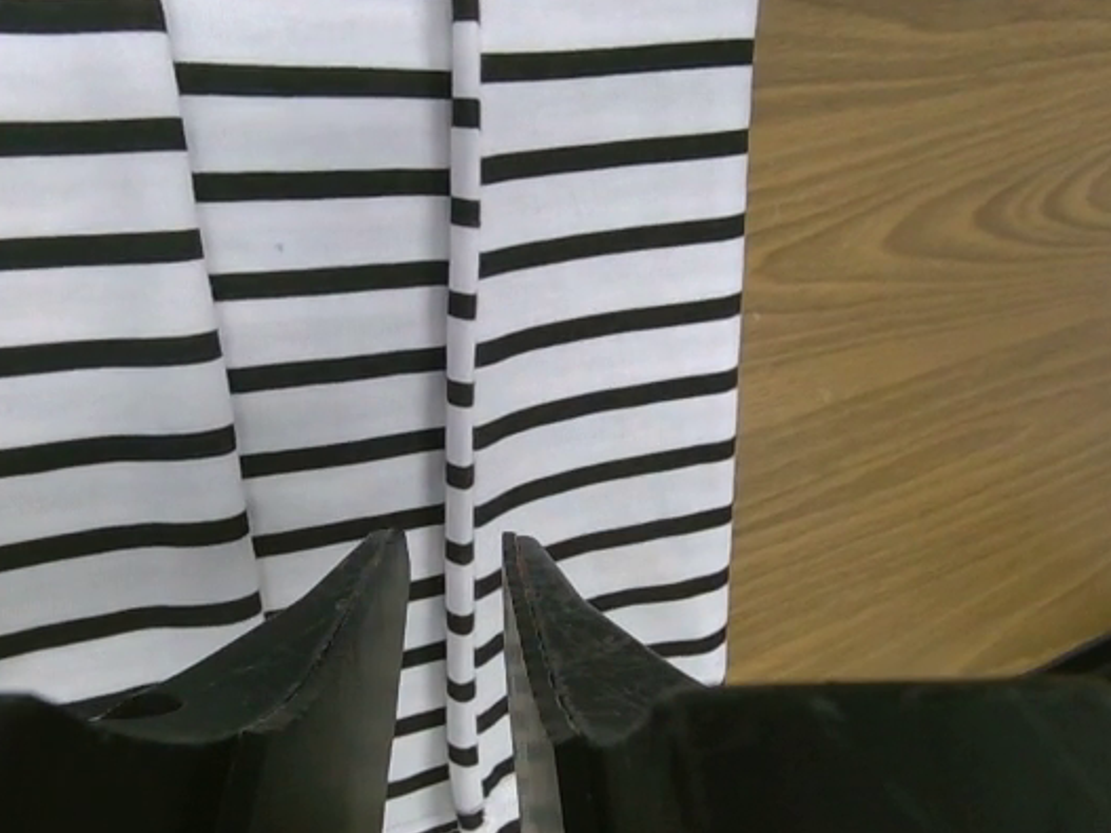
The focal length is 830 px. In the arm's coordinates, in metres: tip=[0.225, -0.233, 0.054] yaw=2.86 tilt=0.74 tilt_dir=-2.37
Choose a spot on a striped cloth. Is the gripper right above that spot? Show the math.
Striped cloth: at (228, 260)
Spot straight below the gripper: (383, 489)
Gap right in the picture ≈ -0.030 m
Gap up in the picture ≈ 0.051 m
Picture right, in the arm's axes = (cos(yaw), sin(yaw)) = (cos(2.86), sin(2.86)) = (-0.961, 0.278)
Picture up, in the arm's axes = (-sin(yaw), cos(yaw)) = (-0.278, -0.961)
Move = gap right * picture right + gap up * picture up = -0.030 * (-0.961, 0.278) + 0.051 * (-0.278, -0.961) = (0.015, -0.057) m
New position = tip + move = (0.225, -0.233) + (0.015, -0.057) = (0.240, -0.290) m
Length of the move = sqrt(0.015^2 + (-0.057)^2) = 0.059 m
Lined up (within 0.02 m)? 0.059 >= 0.02, so no
